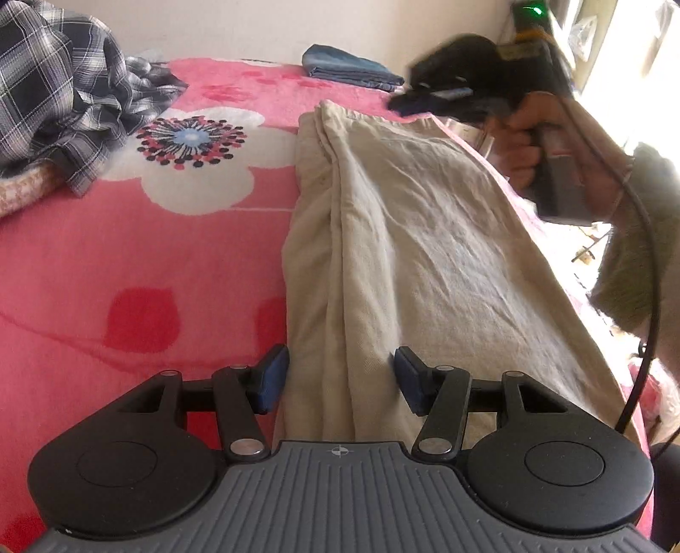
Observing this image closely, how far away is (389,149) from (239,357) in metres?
0.221

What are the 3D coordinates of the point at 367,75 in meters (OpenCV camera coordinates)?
(0.061, -0.483, 0.645)

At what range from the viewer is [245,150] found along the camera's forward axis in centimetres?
29.4

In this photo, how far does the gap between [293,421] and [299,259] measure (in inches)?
3.64

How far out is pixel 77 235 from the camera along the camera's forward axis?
0.540 ft

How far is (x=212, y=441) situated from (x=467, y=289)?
0.167m

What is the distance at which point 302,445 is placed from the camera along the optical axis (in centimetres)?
6.2

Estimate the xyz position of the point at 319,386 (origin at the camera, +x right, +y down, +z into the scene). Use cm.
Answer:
(-1.0, 4.7, 13.4)

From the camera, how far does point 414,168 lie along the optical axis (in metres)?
0.261

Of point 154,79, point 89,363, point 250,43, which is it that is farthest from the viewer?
point 250,43

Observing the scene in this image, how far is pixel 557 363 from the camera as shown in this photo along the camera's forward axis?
0.176 metres

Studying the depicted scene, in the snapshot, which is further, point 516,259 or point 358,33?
point 358,33

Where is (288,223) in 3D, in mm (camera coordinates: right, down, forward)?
(-40, -42, 235)

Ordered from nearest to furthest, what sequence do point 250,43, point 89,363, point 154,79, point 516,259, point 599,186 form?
point 89,363 < point 599,186 < point 516,259 < point 154,79 < point 250,43

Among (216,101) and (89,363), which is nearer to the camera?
(89,363)

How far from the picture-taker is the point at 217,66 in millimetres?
570

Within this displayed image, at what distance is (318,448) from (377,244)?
0.137 meters

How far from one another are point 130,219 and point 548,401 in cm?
25.6

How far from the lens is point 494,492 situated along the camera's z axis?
0.147 feet

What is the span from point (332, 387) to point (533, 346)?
0.135m

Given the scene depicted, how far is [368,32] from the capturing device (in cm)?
123.5

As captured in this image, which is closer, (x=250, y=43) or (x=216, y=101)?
(x=216, y=101)

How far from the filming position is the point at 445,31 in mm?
1243
